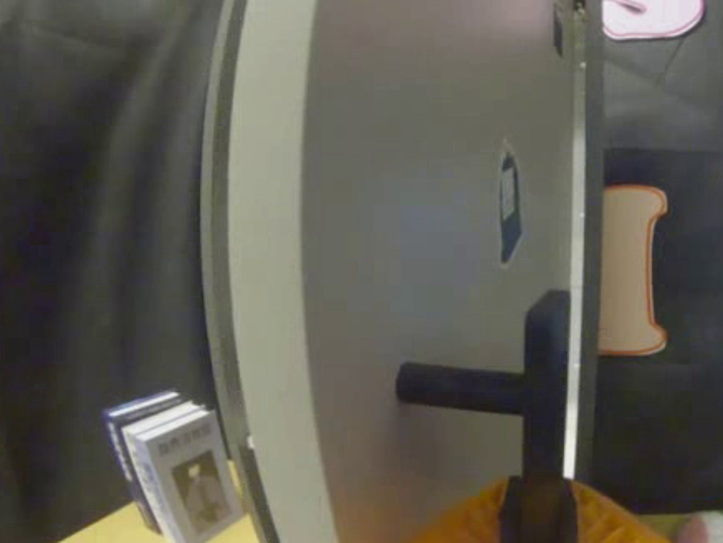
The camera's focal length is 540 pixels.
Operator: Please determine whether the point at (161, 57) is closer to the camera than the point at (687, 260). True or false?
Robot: False
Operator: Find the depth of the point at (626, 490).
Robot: 80.7 cm
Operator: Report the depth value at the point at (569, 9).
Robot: 33.7 cm
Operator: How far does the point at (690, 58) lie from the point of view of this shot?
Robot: 66.4 cm
